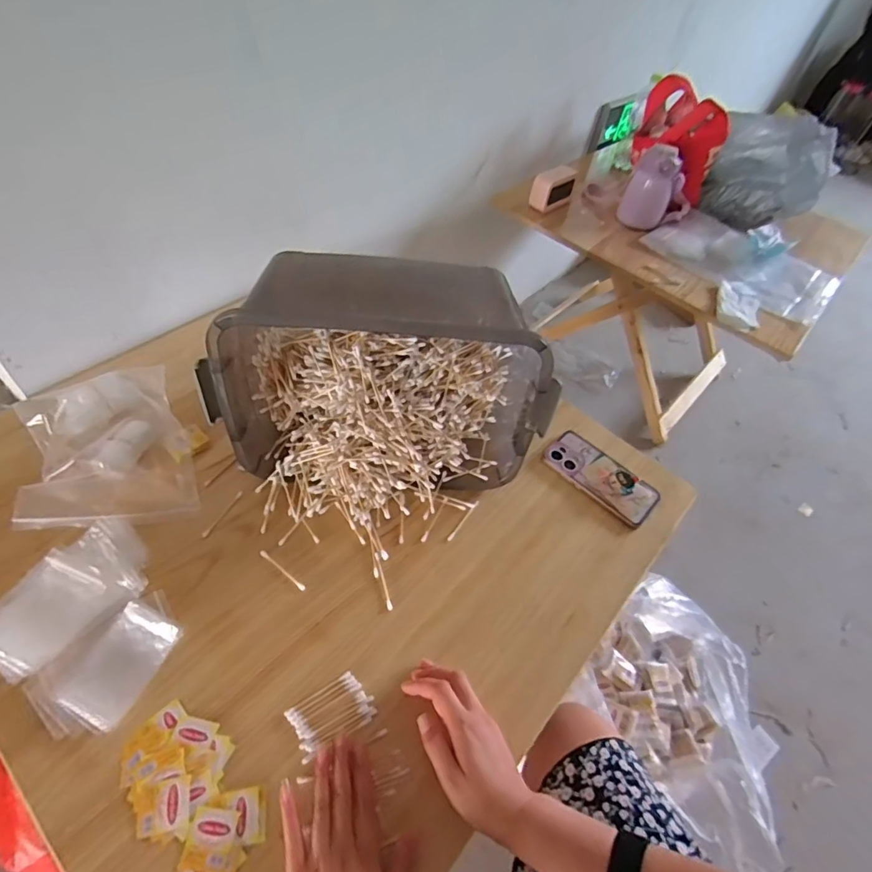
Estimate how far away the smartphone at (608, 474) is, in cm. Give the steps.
Edge pixels: (553, 441), (650, 514)
True size parallel to the image plane ≈ 17.4 cm
Size in the image = √((650 − 553)² + (514 − 441)²) = 121 px
Focal length ≈ 500 px
Distance from the camera = focal length × true size / size in the image = 500 × 17.4 / 121 = 71.9 cm
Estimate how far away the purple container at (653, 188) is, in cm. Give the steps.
Edge pixels: (653, 145), (653, 229)
True size parallel to the image plane ≈ 20.4 cm
Size in the image = 229 − 145 = 84 px
Distance from the camera = focal length × true size / size in the image = 500 × 20.4 / 84 = 121.4 cm
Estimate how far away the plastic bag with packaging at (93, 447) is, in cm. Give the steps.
Edge pixels: (16, 495), (198, 495)
True size parallel to the image plane ≈ 23.2 cm
Size in the image = 198 − 16 = 182 px
Distance from the camera = focal length × true size / size in the image = 500 × 23.2 / 182 = 63.7 cm
